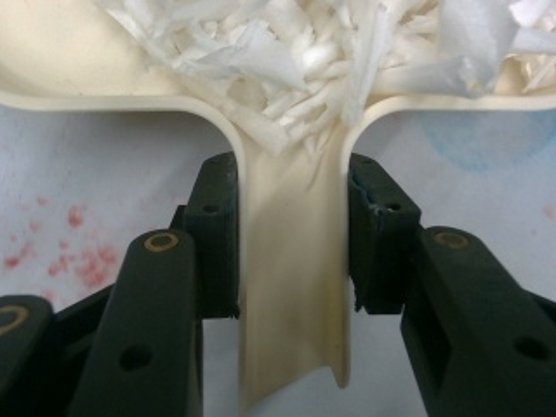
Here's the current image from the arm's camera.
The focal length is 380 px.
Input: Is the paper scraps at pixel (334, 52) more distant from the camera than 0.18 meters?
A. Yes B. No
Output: B.
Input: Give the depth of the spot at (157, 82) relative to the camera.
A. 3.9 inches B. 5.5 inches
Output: A.
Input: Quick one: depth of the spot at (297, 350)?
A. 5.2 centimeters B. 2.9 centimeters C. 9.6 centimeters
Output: C.
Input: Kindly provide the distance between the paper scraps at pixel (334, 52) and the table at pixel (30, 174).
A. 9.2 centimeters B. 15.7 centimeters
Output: A.
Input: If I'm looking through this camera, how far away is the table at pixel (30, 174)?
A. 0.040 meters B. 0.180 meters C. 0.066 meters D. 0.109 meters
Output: D.
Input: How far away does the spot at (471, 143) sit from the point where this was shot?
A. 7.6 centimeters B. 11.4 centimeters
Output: B.
